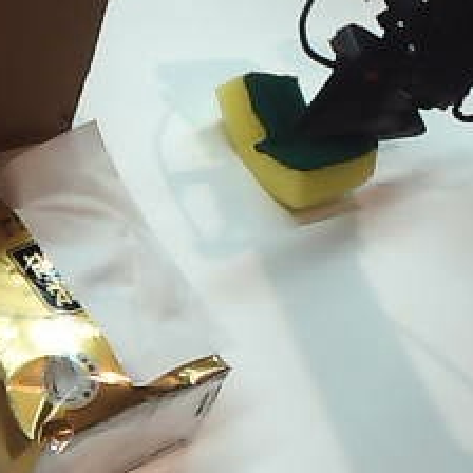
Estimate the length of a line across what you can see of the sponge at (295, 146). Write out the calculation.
Actual size ≈ 10.3 cm
Edges: (220, 87), (349, 189)
Size in pixels = √((349 - 220)² + (189 - 87)²) = 164 px
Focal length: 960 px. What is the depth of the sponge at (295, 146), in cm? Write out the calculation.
Depth = focal length · actual size / size in pixels = 960 · 10.3 / 164 = 60.3 cm
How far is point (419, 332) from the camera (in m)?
0.551
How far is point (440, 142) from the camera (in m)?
0.702
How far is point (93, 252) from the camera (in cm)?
42.0
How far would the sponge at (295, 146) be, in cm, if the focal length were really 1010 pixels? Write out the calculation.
Depth = focal length · actual size / size in pixels = 1010 · 10.3 / 164 = 63.4 cm
